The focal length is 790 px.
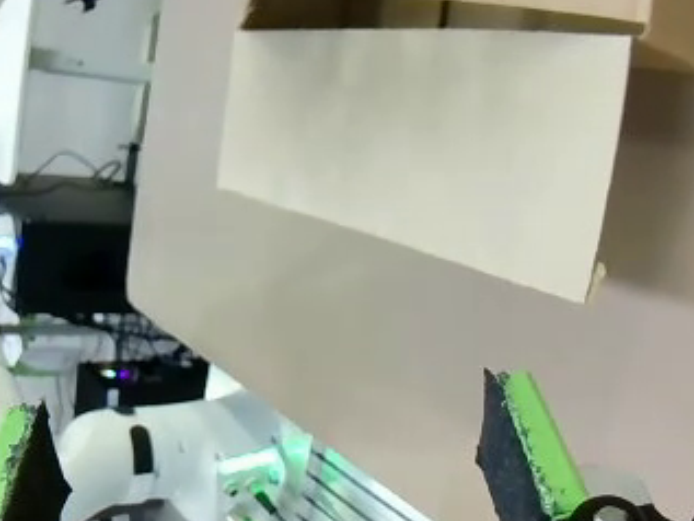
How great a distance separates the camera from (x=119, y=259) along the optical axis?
1.929 metres

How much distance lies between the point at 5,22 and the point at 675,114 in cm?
165.3

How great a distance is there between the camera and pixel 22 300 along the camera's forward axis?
1.766 m

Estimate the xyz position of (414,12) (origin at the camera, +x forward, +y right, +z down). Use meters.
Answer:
(0.584, 0.055, -0.187)

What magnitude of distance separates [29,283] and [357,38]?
149.6 cm

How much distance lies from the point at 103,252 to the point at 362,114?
153.5 centimetres

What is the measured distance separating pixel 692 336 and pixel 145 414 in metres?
0.624

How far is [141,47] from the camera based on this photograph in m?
2.792

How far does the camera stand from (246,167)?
22.58 inches

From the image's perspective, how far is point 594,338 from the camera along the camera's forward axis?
1.550 ft

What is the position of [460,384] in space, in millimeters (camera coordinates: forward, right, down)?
(556, 81, 87)

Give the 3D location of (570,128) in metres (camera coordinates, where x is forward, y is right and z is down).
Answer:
(0.360, 0.105, -0.060)

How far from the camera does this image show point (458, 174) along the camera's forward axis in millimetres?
416

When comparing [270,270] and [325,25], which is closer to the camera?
[325,25]

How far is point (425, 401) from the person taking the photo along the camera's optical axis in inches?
22.91

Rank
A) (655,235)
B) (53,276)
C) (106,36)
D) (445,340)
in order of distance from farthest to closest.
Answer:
(106,36) → (53,276) → (445,340) → (655,235)

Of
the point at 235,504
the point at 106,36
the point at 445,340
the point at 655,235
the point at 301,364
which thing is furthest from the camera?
the point at 106,36

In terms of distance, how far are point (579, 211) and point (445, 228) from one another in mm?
86

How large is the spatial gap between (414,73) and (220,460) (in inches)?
22.43

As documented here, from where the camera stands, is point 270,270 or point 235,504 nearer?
point 270,270

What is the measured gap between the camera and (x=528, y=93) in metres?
0.379

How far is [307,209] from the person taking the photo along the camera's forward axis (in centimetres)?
51.8

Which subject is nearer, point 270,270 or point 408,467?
point 408,467
